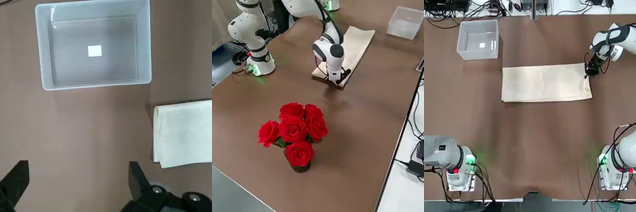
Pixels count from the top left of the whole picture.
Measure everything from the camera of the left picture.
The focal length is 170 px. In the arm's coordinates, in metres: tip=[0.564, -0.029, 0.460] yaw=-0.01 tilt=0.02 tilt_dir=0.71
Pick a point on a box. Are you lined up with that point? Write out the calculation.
Box: pixel (42, 53)
Going straight down, the gripper lands at: (86, 108)
Error right in the image ≈ -0.131 m
Error up in the image ≈ 0.176 m
Image right, in the arm's axes = (cos(yaw), sin(yaw)) = (cos(-0.01), sin(-0.01)) = (1.000, -0.010)
Image up, in the arm's axes = (-sin(yaw), cos(yaw)) = (0.010, 1.000)
Move = error right × image right + error up × image up = -0.131 × (1.000, -0.010) + 0.176 × (0.010, 1.000) = (-0.129, 0.177) m
Goal = tip + move = (0.564, -0.029) + (-0.129, 0.177) = (0.435, 0.148) m
Length of the move = √((-0.129)² + 0.177²) = 0.219 m
Lined up (within 0.02 m)? 0.219 ≥ 0.02, so no
